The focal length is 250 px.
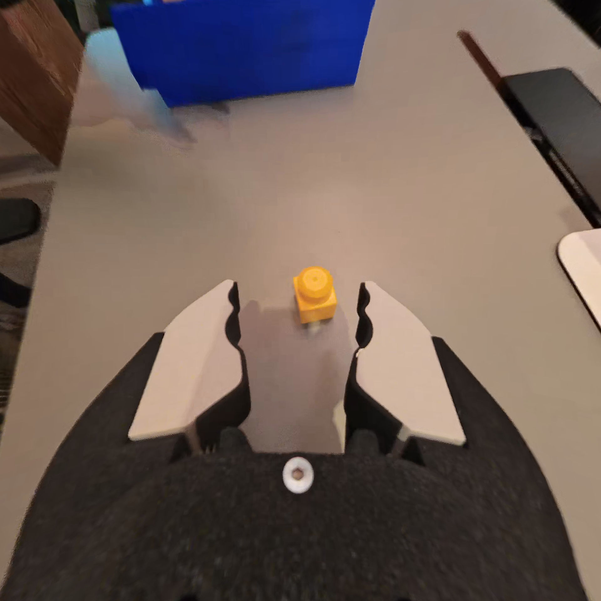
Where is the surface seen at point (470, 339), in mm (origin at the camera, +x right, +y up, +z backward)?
(151, -34, -225)

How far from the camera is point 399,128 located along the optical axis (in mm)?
321

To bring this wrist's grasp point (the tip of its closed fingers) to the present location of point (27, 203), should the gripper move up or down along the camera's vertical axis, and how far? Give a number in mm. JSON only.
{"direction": "up", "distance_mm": 136}

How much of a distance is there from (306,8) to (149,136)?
0.236 meters

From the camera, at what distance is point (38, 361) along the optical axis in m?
0.233

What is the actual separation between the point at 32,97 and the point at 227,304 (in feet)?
2.508

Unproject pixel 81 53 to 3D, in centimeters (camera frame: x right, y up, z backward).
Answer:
(-47.9, 53.9, -55.2)

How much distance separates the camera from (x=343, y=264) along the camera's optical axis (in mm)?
257

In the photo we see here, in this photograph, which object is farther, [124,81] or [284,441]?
[124,81]

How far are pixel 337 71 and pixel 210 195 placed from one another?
0.242m

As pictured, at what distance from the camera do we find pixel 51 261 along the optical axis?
27.1 centimetres

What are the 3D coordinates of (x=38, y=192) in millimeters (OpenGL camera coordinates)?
(-1346, 555, -1295)

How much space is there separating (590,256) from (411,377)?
307mm

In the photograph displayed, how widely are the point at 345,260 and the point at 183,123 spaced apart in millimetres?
297

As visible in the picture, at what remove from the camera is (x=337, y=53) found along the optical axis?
1.032ft

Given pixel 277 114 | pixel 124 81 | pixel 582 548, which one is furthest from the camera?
pixel 124 81

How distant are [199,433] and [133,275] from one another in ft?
0.836

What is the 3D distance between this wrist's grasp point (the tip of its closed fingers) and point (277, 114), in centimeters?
31.2

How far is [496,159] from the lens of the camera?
0.974 ft

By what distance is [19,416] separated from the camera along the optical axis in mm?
217

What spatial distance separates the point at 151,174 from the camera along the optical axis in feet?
1.017

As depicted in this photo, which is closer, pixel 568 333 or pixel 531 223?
pixel 568 333

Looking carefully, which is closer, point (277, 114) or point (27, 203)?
point (277, 114)

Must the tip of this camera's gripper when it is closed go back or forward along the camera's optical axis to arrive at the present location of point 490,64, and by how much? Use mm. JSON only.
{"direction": "forward", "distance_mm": 217}

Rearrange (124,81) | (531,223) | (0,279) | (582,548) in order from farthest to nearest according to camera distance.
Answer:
(0,279) → (124,81) → (531,223) → (582,548)

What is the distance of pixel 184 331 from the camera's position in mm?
90

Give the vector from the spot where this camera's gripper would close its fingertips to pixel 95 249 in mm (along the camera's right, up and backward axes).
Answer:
(-223, 47, -131)
